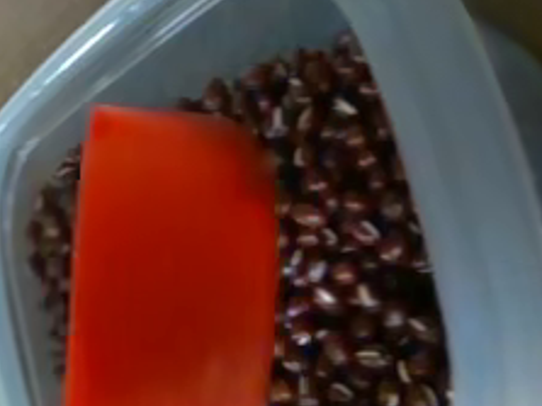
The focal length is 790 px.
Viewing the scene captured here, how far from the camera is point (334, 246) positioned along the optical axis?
0.162m

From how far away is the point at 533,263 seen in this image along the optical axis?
118 mm

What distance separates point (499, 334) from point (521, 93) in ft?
0.241

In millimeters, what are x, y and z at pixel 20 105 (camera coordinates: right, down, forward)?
(-65, -26, 198)

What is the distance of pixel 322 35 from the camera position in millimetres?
176

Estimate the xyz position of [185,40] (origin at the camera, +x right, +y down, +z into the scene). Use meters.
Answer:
(-0.018, -0.034, 0.169)

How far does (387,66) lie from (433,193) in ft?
0.062

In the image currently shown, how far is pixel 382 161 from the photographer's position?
155mm

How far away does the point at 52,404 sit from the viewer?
0.722 ft

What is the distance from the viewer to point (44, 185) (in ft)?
0.728

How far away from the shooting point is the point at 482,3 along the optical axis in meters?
0.192

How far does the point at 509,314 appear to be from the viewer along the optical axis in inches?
4.52

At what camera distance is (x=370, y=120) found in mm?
156

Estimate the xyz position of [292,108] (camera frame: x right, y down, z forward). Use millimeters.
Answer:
(4, -19, 166)

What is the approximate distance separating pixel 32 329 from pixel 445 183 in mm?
146
